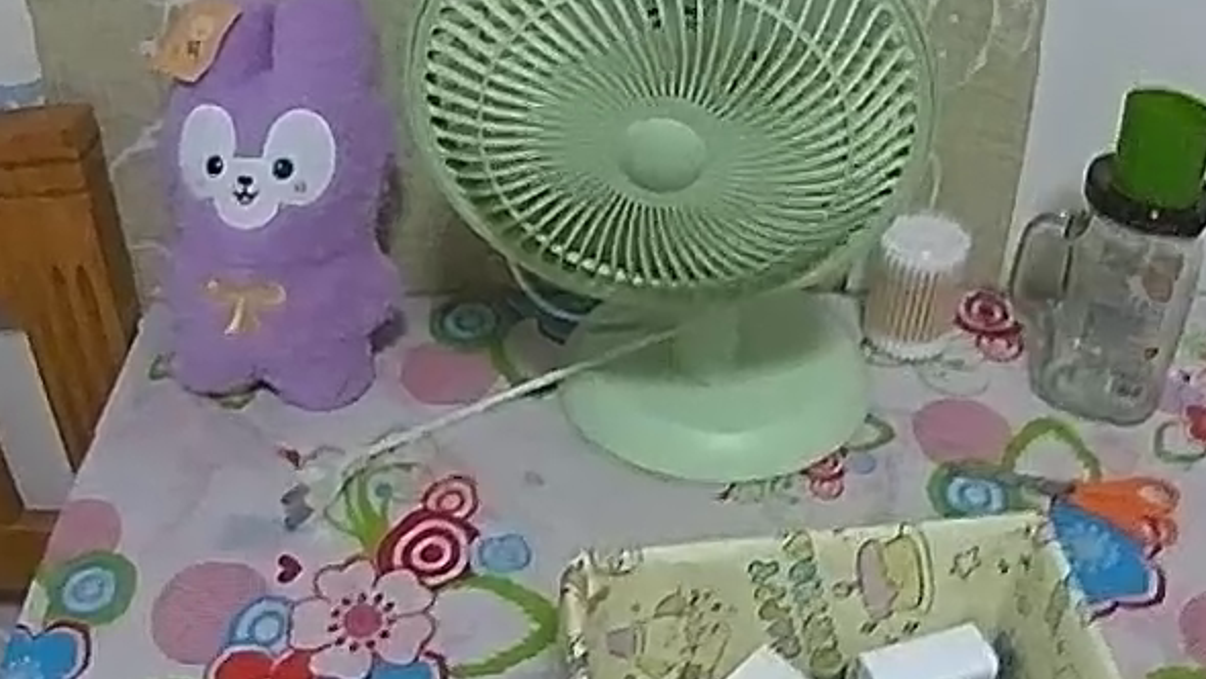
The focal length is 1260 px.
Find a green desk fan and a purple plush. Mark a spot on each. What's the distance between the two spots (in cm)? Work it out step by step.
Green desk fan: pixel (665, 86), depth ~ 47.3 cm
Purple plush: pixel (279, 133), depth ~ 63.5 cm
Gap in the image plane ~ 20.0 cm
Depth gap = 63.5 - 47.3 = 16.2 cm
Distance = sqrt(gap in the image plane**2 + depth gap**2) = sqrt(20.0**2 + 16.2**2) = 25.7 cm
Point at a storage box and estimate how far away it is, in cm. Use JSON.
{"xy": [677, 612], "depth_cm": 49.0}
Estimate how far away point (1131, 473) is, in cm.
65.5
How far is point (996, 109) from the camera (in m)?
0.731
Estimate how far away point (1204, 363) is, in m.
0.736
